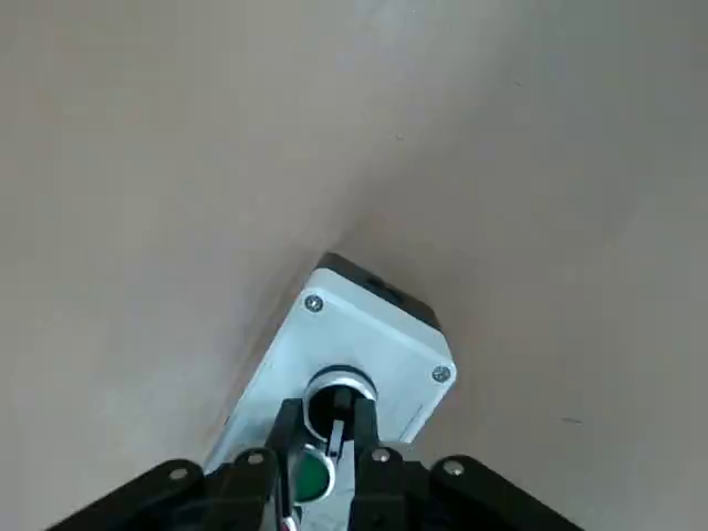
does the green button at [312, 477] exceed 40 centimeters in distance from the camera no
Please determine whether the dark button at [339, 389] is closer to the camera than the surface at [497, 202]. yes
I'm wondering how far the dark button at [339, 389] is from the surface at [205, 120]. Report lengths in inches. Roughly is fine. 6 inches
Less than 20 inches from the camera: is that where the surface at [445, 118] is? yes
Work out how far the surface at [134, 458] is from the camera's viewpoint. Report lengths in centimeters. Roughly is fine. 26 centimeters
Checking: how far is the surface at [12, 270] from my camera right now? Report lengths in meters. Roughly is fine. 0.24 meters
